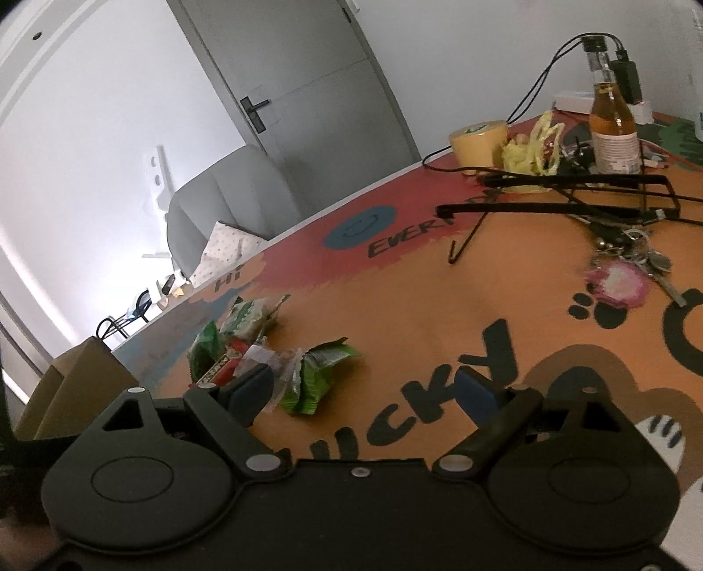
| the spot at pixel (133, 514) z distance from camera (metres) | 0.03 |
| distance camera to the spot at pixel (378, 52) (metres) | 1.43 |
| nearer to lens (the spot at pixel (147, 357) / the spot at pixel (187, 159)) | spot at pixel (147, 357) |
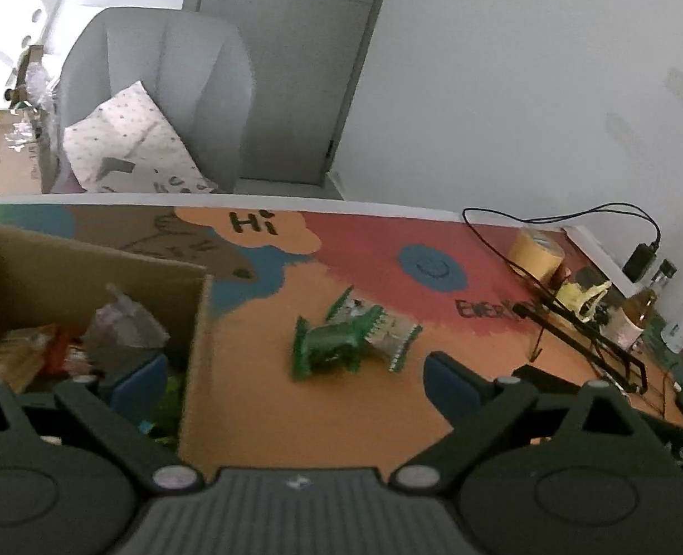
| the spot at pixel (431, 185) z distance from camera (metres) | 1.41 |
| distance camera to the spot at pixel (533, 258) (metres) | 0.54 |
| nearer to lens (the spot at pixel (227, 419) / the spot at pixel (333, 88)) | spot at pixel (227, 419) |
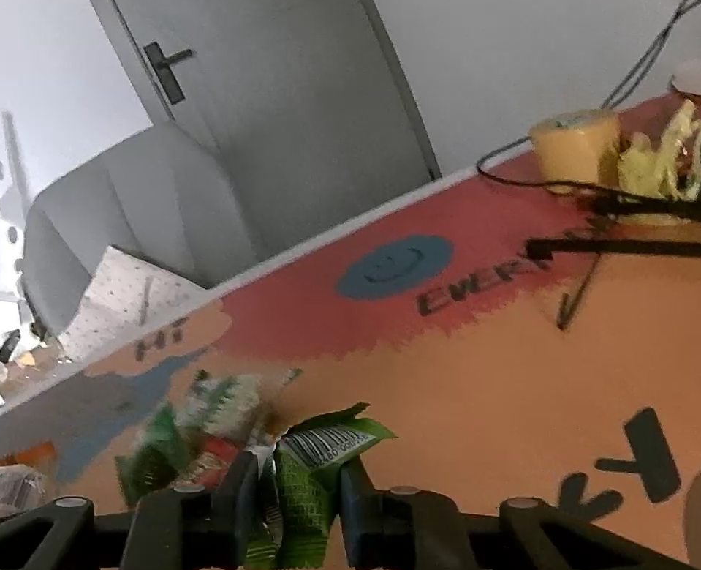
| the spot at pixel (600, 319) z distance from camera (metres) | 0.27 |
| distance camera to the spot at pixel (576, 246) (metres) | 0.33 |
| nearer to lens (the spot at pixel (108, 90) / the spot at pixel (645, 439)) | spot at pixel (645, 439) |
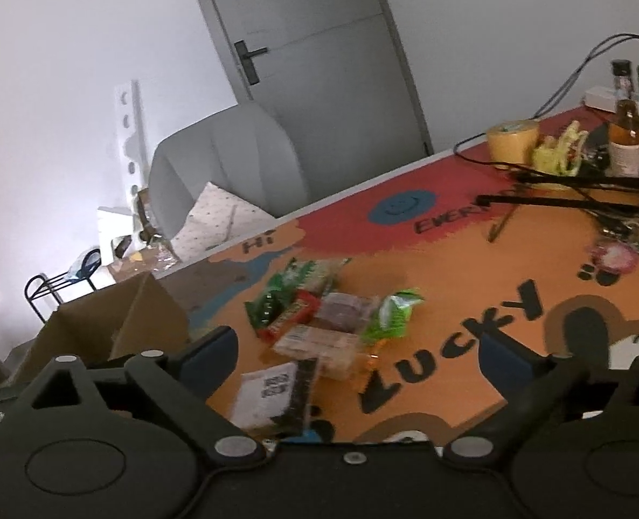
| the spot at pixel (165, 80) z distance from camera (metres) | 1.76 |
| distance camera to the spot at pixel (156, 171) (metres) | 1.14 |
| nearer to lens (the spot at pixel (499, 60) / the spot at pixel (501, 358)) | spot at pixel (501, 358) |
